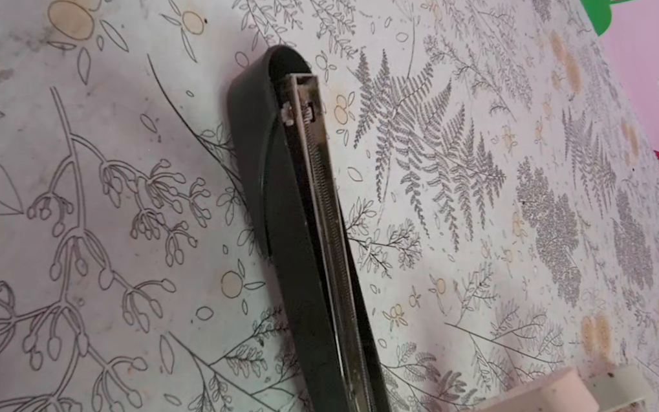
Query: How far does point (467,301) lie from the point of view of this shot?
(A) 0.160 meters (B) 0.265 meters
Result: (B)
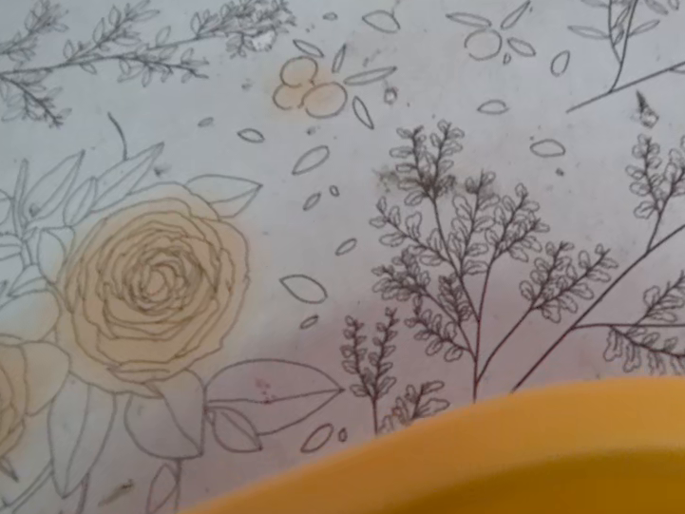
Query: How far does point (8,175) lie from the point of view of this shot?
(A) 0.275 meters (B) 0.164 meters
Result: (B)
